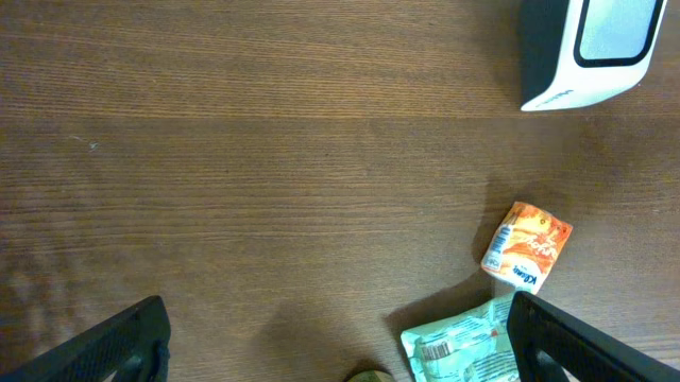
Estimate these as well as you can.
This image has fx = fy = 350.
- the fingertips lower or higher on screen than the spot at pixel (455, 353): higher
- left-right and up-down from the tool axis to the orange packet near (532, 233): right by 0.178 m / down by 0.102 m
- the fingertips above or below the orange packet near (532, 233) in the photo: below
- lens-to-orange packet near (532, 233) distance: 0.317 m
